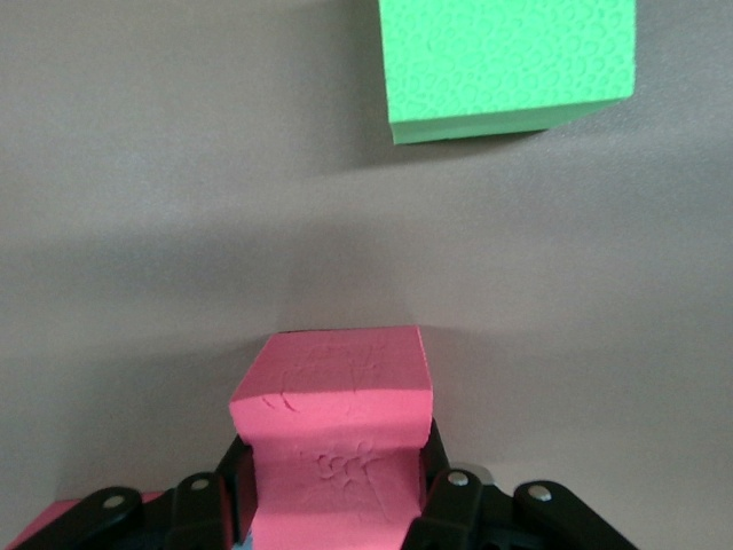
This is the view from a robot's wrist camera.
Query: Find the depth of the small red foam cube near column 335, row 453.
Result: 0.132 meters
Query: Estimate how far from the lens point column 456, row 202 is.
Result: 0.174 meters
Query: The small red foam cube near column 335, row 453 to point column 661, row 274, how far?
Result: 0.144 meters
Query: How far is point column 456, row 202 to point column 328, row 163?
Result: 0.053 meters
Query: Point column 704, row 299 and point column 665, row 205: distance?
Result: 0.042 meters
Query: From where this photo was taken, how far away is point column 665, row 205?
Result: 0.170 meters
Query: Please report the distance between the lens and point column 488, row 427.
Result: 0.193 meters
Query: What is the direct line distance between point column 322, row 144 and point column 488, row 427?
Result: 0.138 meters
